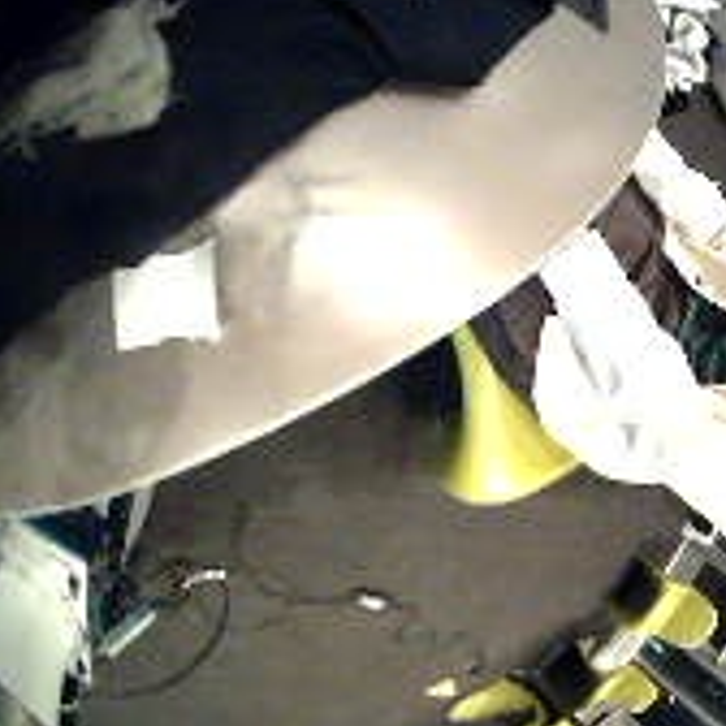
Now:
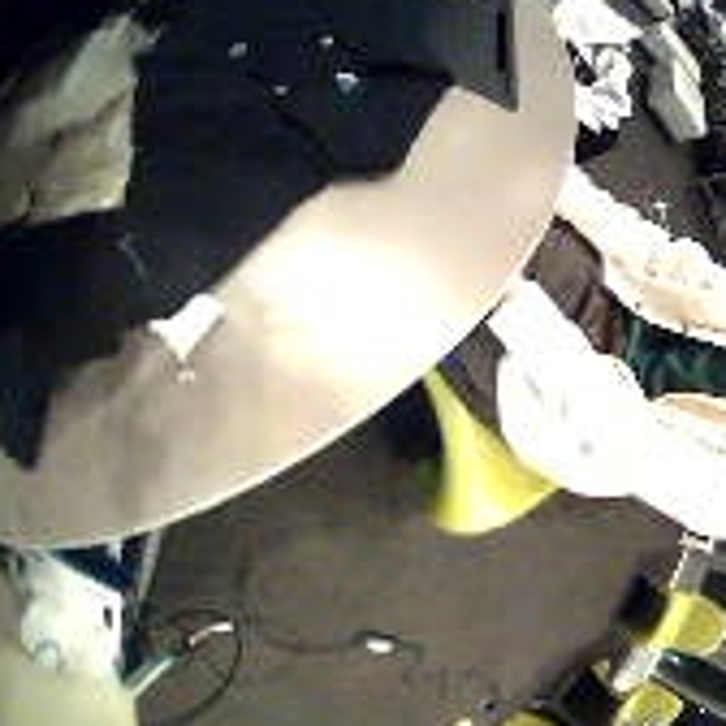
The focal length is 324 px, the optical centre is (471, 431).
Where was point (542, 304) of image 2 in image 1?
[603, 260]
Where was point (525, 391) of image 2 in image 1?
[570, 355]
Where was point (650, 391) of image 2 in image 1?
[702, 376]
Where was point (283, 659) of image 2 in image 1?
[275, 609]
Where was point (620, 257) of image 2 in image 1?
[684, 224]
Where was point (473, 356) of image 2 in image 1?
[516, 311]
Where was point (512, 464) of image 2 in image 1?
[535, 433]
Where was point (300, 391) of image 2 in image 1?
[302, 325]
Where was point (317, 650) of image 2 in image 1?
[310, 602]
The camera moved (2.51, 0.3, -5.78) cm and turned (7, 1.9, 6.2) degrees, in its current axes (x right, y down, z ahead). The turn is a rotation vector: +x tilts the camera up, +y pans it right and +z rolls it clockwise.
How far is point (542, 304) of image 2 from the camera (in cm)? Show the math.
In image 1: (603, 260)
Lens distortion: too large to triangulate
Depth: about 38.9 cm
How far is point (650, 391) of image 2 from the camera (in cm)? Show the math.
In image 1: (702, 376)
Lens distortion: too large to triangulate
Depth: about 51.4 cm
